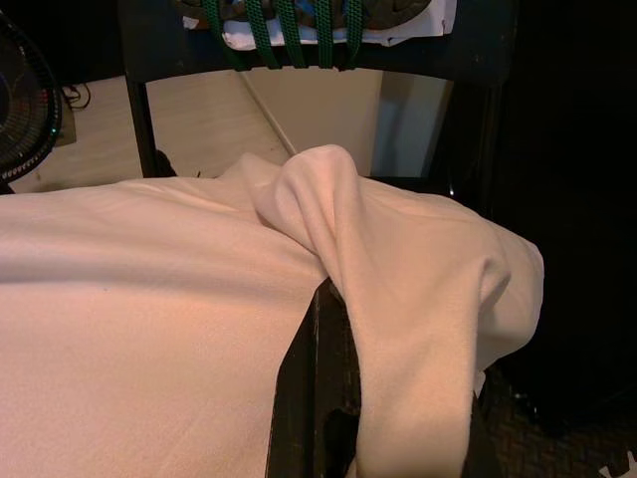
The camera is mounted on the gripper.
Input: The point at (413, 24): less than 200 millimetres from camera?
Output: No
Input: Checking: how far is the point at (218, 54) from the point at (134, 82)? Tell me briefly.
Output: It's about 99 millimetres.
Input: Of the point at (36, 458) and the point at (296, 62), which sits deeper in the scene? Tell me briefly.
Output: The more distant is the point at (296, 62).
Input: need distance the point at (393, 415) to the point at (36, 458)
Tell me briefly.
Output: My estimate is 75 millimetres.
